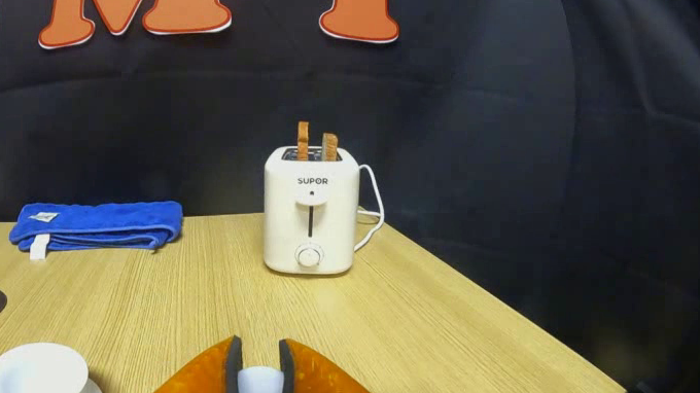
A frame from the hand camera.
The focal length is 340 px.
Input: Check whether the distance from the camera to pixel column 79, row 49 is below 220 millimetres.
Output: no
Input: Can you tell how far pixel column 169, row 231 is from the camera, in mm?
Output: approx. 533 millimetres
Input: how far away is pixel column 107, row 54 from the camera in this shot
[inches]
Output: approx. 17.6 inches
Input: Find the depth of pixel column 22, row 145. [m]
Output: approx. 0.427 metres
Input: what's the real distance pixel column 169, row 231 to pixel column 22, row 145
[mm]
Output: approx. 416 millimetres
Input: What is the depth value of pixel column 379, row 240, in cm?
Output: approx. 61.7 centimetres
